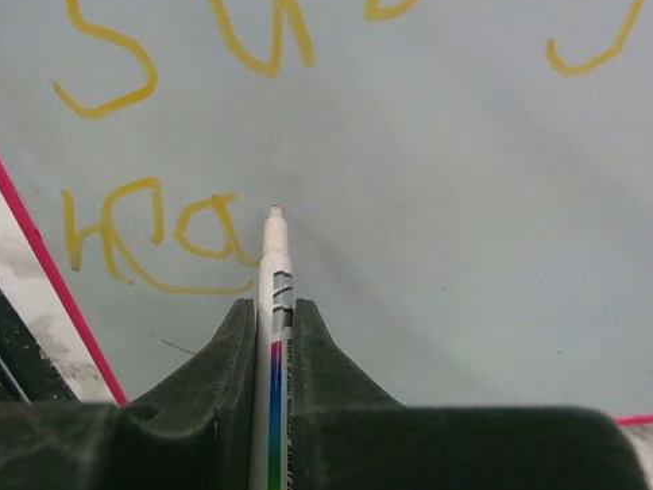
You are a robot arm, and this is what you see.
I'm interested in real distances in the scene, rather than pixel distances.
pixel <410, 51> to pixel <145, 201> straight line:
10.7 centimetres
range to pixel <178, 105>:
17.3 centimetres
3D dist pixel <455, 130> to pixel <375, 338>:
9.9 centimetres
